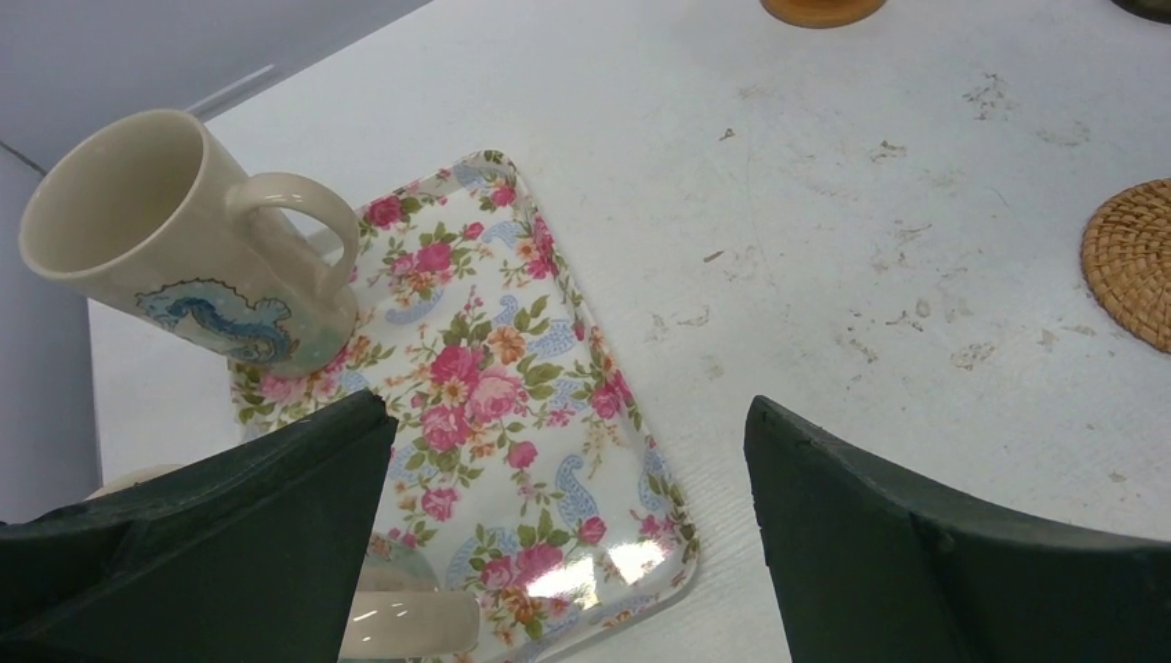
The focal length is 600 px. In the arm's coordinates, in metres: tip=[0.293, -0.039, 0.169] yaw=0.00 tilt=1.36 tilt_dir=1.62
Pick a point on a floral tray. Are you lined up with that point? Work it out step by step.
Floral tray: pixel (535, 497)
Going straight down, the gripper lands at: (639, 520)
Gap right in the picture ≈ -0.052 m
Gap up in the picture ≈ 0.013 m
Picture right, in the arm's axes = (cos(yaw), sin(yaw)) = (cos(0.00), sin(0.00)) = (1.000, 0.000)
Picture up, in the arm's axes = (-sin(yaw), cos(yaw)) = (0.000, 1.000)
Move = gap right × picture right + gap up × picture up = -0.052 × (1.000, 0.000) + 0.013 × (0.000, 1.000) = (-0.052, 0.013) m
New position = tip + move = (0.293, -0.039) + (-0.052, 0.013) = (0.241, -0.026) m
Distance to move = √((-0.052)² + 0.013²) = 0.054 m
Lined up (within 0.02 m)? 0.054 ≥ 0.02, so no
